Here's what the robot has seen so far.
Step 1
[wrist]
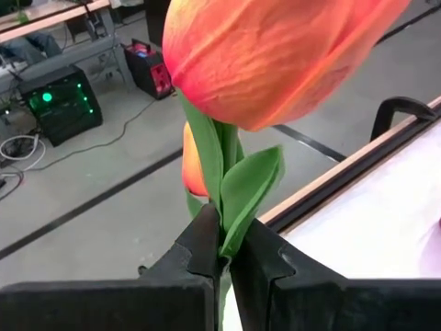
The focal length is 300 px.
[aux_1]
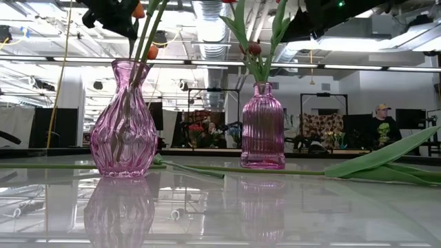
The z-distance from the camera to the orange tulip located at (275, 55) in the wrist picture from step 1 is 0.07 m.
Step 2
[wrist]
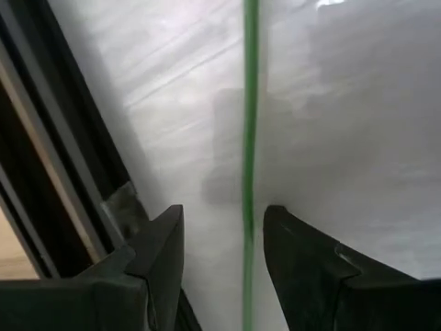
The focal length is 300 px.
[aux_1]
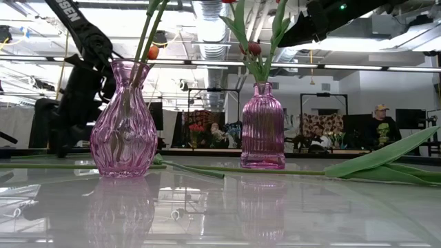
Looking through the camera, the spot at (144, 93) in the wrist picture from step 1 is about 2.80 m away.
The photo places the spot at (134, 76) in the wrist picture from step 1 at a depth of 2.76 m.
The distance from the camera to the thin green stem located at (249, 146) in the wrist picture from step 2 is 0.10 m.
